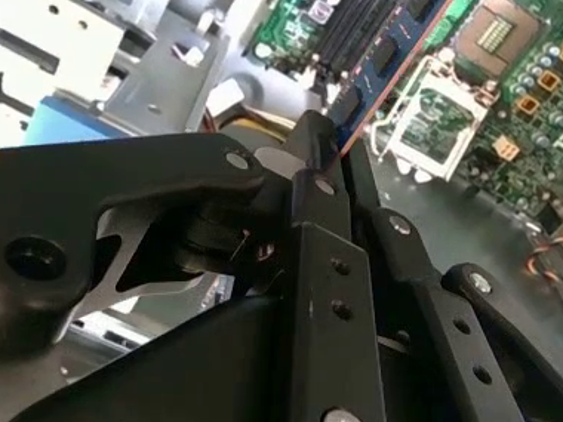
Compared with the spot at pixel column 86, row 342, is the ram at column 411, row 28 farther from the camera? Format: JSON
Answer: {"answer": false}
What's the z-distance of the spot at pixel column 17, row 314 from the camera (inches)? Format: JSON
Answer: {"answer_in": 2.6}
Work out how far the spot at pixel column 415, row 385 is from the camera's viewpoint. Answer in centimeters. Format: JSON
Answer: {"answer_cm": 8.6}
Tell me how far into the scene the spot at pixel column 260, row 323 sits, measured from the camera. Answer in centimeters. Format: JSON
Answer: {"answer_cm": 8.4}
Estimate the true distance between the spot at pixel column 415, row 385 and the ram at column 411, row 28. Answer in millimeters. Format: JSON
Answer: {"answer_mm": 85}
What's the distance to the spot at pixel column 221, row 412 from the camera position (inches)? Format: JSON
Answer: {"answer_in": 2.7}
